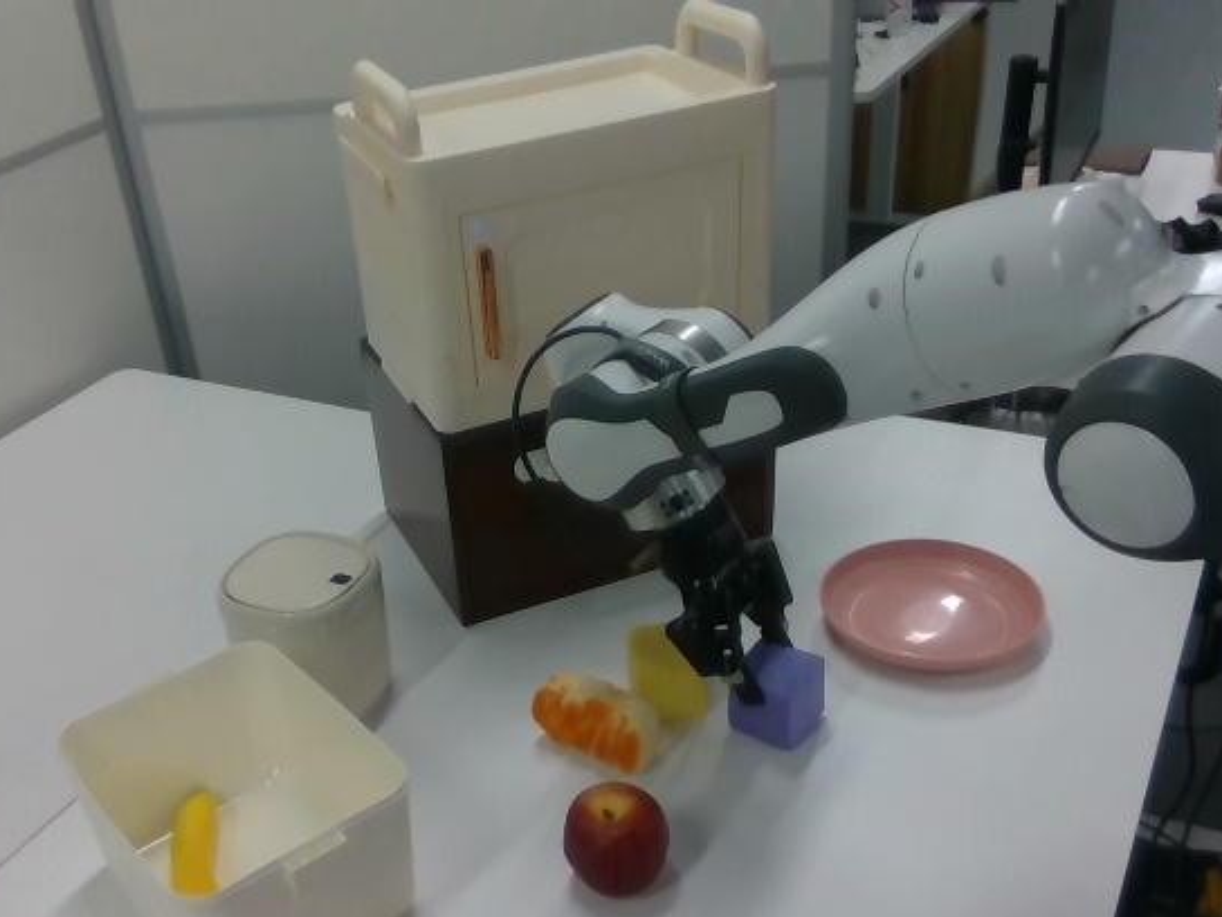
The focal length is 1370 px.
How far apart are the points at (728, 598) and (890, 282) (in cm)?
38.8
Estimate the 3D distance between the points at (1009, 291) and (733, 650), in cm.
46.4
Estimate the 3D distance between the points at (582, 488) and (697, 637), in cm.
19.6
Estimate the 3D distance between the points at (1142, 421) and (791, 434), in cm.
23.2
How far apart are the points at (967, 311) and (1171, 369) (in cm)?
12.1
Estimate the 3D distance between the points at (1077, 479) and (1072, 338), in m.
0.09
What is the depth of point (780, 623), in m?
1.16
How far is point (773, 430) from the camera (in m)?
0.84
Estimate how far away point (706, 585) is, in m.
1.11
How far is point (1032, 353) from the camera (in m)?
0.73
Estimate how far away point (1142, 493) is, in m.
0.64
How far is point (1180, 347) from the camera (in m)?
0.66
